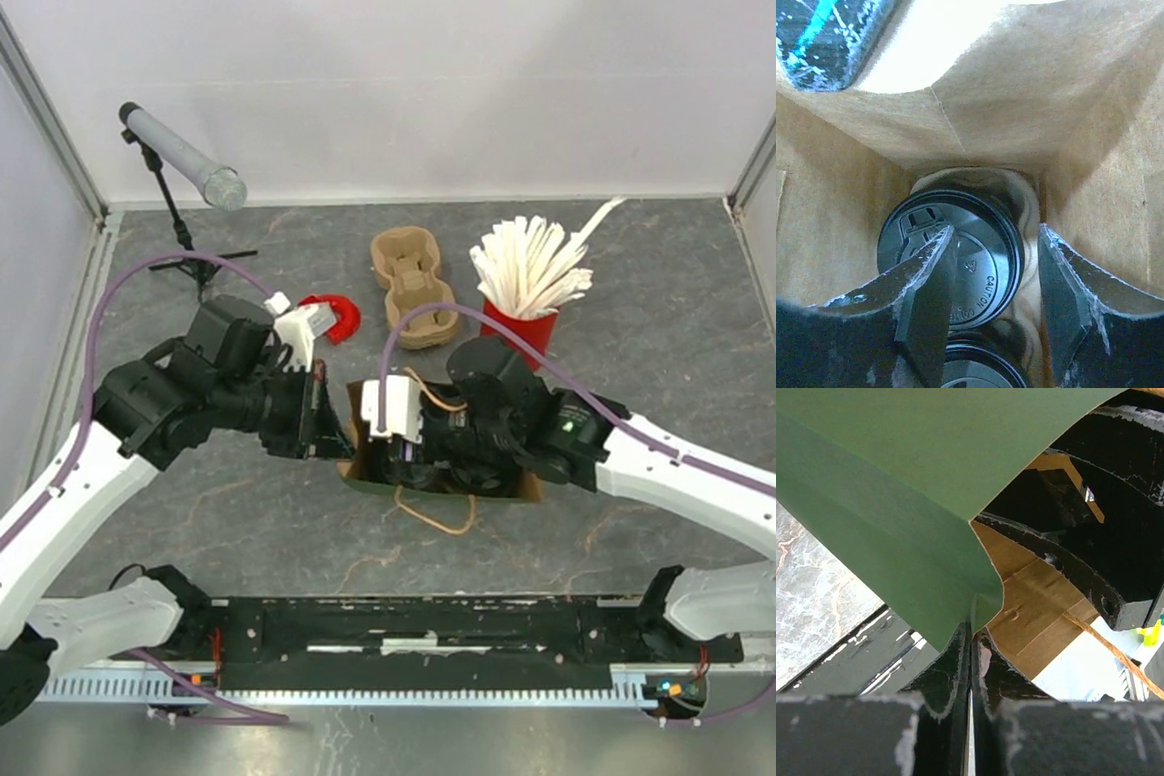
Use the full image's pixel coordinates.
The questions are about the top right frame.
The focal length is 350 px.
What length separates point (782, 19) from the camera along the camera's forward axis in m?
0.069

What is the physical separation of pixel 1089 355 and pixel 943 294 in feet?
0.173

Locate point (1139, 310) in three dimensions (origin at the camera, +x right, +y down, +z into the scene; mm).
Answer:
(34, 23, 67)

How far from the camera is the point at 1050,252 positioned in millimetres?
110

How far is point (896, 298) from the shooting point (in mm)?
77

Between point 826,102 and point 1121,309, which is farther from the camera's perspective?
point 826,102

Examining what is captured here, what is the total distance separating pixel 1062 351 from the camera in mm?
83

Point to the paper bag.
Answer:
[1145,161]

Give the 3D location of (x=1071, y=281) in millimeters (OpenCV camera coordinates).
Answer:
(25, 22, 85)

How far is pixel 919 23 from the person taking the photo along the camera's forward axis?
7.4 centimetres

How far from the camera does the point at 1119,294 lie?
7.6cm

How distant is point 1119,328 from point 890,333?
0.034 metres

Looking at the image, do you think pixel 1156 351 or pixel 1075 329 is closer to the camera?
pixel 1156 351

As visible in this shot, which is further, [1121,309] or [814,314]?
[1121,309]

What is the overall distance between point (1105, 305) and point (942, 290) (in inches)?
1.88

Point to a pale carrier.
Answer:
(1028,212)

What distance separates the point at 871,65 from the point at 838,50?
1.2cm

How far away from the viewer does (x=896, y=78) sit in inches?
3.34

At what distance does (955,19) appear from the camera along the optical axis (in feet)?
0.242
